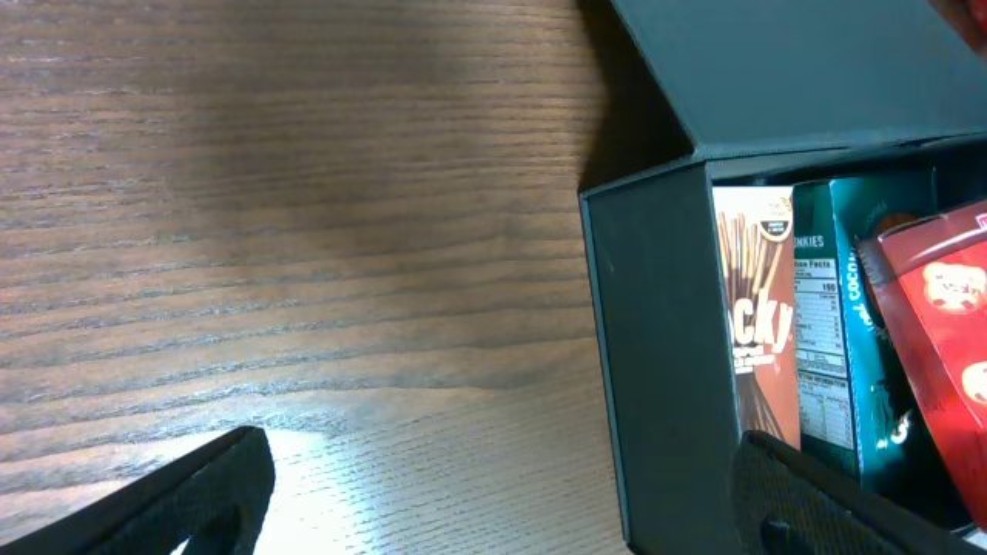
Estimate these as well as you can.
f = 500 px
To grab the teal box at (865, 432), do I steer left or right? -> Right
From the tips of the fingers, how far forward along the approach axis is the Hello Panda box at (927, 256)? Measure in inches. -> ~5.1 in
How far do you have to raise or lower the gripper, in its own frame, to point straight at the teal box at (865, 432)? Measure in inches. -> 4.0 in down
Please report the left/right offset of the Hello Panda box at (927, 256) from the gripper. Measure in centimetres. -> 18.9 cm to the right
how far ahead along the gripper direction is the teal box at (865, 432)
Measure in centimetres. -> ~11.3 cm
